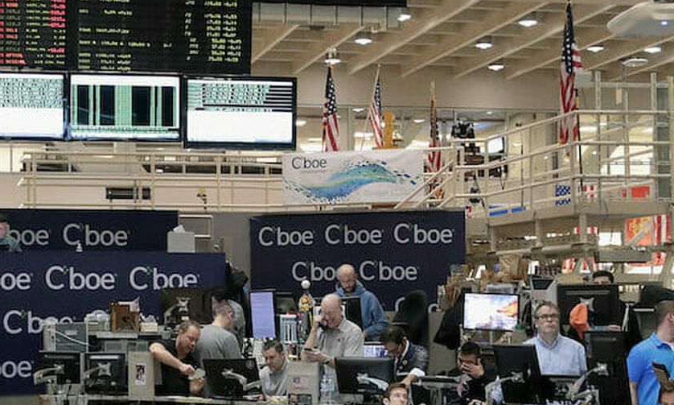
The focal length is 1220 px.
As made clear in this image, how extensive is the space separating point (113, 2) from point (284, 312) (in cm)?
687

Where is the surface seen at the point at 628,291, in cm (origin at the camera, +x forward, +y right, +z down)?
(1727, 400, 124)

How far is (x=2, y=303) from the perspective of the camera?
1285cm

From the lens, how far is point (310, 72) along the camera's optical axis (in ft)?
86.2

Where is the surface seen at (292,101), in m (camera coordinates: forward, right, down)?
(10.41, -0.38, -0.86)

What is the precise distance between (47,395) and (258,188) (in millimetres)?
9935

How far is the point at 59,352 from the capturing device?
11536 mm

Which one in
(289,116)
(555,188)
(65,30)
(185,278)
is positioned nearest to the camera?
(65,30)

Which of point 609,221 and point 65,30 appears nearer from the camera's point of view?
point 65,30

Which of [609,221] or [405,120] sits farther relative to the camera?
[405,120]

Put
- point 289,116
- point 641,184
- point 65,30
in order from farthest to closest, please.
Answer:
1. point 641,184
2. point 289,116
3. point 65,30

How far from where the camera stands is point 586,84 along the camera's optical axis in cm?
1672

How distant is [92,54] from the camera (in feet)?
28.1

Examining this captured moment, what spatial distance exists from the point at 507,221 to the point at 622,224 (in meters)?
2.38

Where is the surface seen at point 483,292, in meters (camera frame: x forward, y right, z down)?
(13.45, 1.58, 0.98)

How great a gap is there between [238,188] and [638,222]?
8305 millimetres

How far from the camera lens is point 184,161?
18712mm

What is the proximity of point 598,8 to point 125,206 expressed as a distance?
824 cm

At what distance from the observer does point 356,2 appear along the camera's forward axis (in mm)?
8547

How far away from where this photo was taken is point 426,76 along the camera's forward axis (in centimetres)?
2708

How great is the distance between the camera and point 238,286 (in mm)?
13871

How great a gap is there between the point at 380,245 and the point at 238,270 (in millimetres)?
2006

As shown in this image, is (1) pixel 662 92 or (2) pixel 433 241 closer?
(2) pixel 433 241
